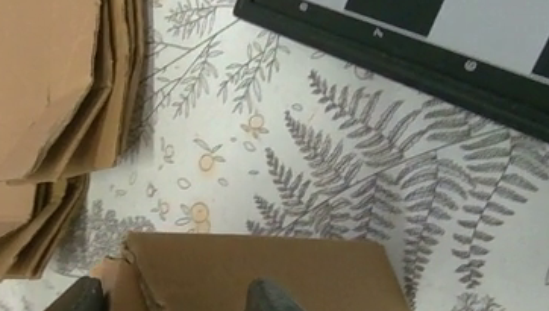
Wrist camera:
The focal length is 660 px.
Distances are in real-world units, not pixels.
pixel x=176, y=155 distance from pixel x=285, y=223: 74 mm.
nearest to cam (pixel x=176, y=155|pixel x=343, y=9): Pixel x=343, y=9.
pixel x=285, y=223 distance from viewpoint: 278 mm.
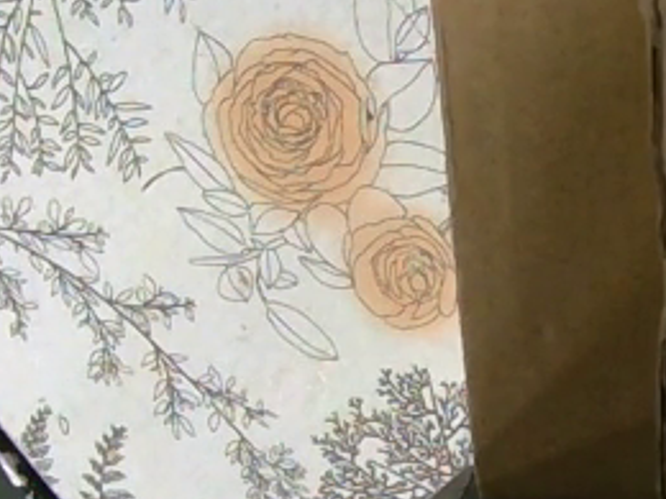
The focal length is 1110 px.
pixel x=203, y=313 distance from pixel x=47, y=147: 52 mm.
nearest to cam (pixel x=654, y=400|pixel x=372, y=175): Pixel x=654, y=400.
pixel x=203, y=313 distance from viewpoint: 282 mm.
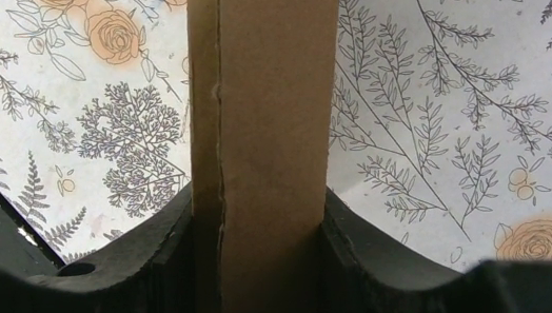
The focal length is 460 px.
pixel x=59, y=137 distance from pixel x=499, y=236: 245 mm.
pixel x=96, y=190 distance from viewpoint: 253 mm.
